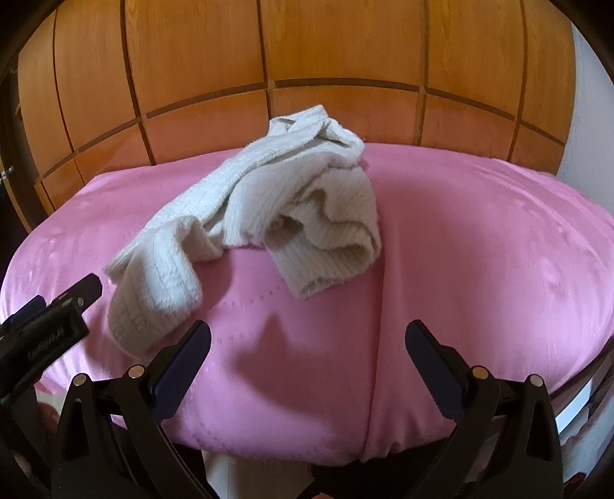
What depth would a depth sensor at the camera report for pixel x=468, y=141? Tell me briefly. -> Around 54 cm.
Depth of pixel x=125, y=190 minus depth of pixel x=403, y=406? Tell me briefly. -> Pixel x=125, y=190 is 29 cm farther back.
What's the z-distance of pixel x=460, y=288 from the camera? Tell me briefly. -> 21 cm.
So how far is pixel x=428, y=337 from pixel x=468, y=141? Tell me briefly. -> ~77 cm
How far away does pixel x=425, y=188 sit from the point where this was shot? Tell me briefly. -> I'd say 33 cm.
